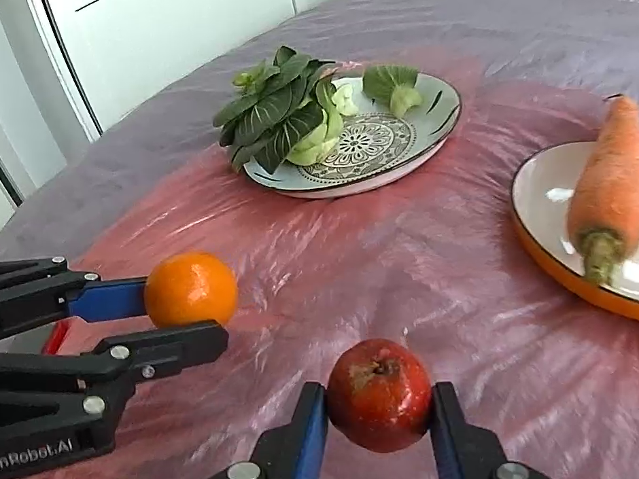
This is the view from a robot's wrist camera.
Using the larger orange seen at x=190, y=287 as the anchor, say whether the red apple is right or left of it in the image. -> right
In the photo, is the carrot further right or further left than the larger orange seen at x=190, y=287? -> right
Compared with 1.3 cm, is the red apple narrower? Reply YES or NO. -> NO
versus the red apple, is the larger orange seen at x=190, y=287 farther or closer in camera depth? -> farther
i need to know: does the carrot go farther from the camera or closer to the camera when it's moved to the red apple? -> closer
